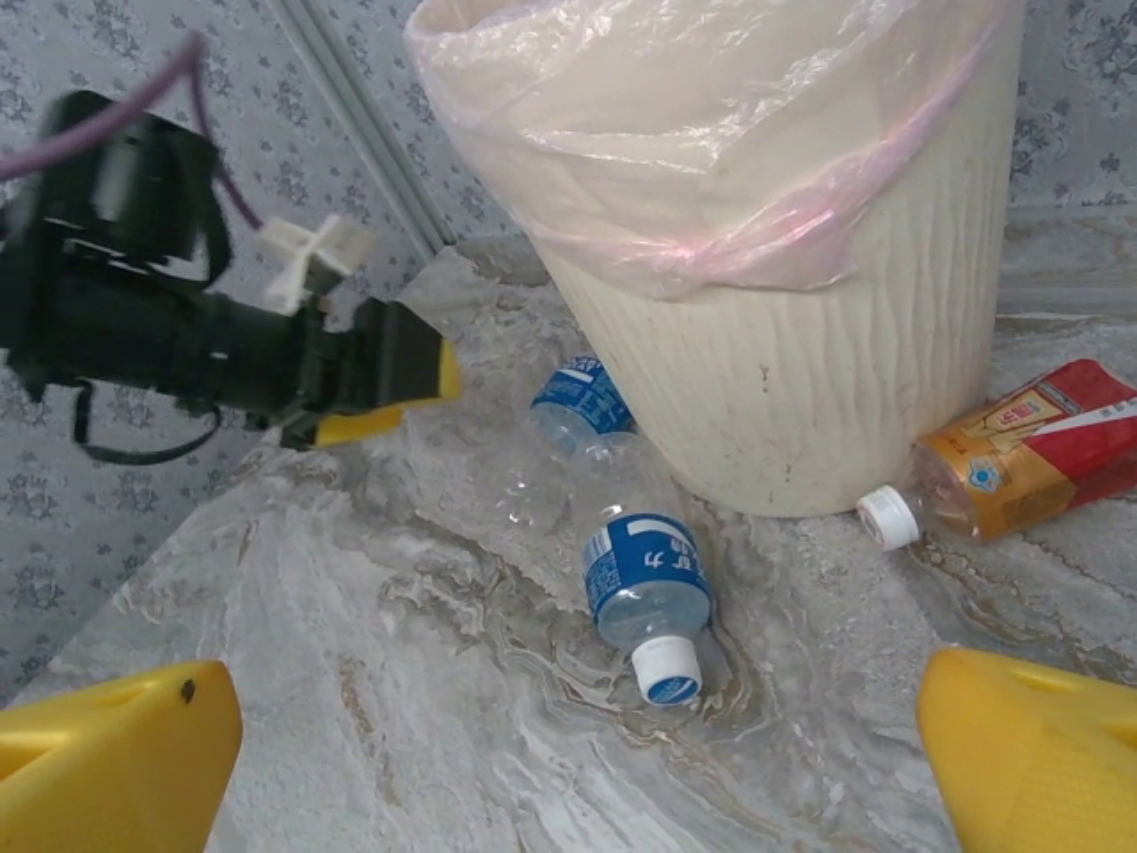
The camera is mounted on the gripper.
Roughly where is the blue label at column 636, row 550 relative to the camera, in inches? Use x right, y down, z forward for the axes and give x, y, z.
(1.3, 2.5, 14.0)
